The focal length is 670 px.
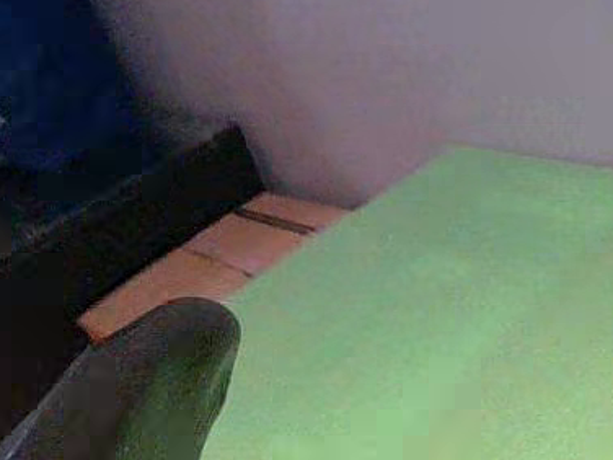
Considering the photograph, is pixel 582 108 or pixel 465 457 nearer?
pixel 465 457

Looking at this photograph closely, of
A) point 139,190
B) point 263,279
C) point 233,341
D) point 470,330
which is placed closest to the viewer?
point 233,341

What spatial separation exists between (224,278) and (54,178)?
308 millimetres

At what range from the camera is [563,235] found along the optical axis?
0.495 metres

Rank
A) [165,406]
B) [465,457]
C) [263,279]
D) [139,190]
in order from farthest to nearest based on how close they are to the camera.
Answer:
[139,190]
[263,279]
[465,457]
[165,406]

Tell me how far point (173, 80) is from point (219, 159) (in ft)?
0.504

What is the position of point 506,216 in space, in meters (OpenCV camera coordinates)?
(0.166, -0.012, 0.543)

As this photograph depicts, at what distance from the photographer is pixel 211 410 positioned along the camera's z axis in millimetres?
99

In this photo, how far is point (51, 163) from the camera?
3.215 ft

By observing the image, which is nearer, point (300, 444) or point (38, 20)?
point (300, 444)

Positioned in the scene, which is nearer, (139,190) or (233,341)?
(233,341)

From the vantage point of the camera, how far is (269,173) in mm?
945

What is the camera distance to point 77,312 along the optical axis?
83.3 cm

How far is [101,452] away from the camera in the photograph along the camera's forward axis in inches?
2.64

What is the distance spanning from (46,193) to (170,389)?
0.887 meters

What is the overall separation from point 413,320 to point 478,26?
0.272 meters

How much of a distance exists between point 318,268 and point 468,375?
19.2 centimetres

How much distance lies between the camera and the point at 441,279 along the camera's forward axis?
496mm

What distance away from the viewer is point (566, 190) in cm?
54.6

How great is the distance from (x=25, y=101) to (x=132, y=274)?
30.1cm

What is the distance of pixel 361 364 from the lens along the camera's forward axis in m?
0.443

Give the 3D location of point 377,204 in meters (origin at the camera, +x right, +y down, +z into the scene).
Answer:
(0.068, -0.024, 0.631)

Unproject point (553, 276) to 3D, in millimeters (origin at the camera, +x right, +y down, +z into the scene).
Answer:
(176, 33, 458)
